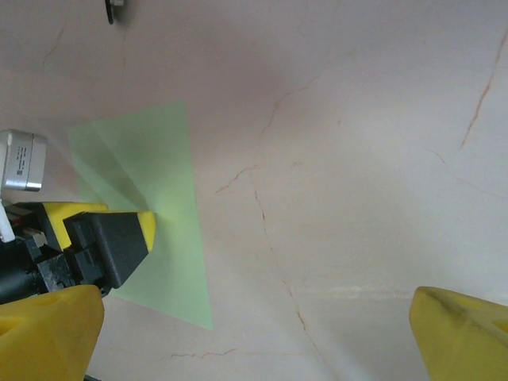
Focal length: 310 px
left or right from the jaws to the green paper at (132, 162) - Left
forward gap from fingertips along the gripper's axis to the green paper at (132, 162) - 20.4 centimeters
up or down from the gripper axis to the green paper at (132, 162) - Down
